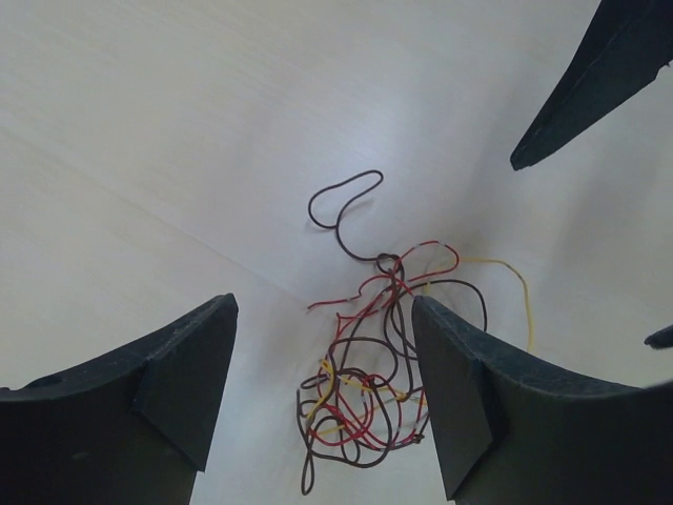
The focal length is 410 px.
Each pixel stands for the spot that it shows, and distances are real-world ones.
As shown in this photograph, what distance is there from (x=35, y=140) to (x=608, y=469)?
32.1 centimetres

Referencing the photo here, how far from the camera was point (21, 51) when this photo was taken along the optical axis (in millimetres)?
264

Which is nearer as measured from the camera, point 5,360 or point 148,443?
point 148,443

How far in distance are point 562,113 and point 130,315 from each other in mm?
242

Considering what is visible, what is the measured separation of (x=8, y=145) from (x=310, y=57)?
200mm

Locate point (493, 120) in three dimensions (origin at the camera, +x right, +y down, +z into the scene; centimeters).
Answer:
(10.7, -9.6, 28.4)

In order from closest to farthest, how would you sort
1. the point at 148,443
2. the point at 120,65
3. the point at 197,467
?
the point at 148,443, the point at 197,467, the point at 120,65

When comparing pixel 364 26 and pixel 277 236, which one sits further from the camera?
pixel 364 26

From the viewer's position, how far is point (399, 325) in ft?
0.84

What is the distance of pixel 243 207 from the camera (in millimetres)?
261

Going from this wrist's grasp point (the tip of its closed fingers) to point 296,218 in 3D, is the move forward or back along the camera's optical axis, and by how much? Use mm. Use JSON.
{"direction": "forward", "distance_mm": 113}

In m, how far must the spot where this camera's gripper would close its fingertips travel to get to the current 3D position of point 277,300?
0.11

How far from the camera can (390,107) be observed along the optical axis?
0.28 meters

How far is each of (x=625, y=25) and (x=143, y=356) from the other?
15.8 cm

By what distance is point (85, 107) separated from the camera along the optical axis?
0.26 meters

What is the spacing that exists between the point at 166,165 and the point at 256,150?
57 mm

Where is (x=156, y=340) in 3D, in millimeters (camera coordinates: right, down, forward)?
(-45, 20, 100)

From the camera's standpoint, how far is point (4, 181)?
0.822 ft

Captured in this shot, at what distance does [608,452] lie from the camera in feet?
0.15

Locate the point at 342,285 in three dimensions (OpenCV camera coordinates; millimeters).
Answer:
(2, 17, 258)

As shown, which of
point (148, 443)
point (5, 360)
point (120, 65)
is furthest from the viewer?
point (120, 65)

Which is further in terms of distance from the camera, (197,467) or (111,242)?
(111,242)

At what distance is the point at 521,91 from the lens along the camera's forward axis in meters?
0.29

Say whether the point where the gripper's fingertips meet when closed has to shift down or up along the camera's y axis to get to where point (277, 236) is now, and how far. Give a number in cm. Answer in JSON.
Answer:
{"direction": "up", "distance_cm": 3.0}

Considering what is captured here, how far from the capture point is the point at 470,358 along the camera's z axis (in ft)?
0.29

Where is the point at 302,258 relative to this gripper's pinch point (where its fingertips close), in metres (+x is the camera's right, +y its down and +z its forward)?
(-0.017, -0.016, 0.109)

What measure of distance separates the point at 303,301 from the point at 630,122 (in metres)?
0.27
